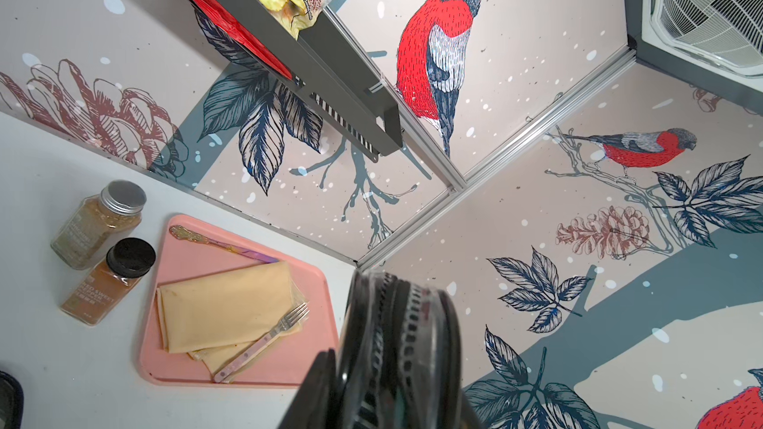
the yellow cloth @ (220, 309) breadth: 11.4 centimetres
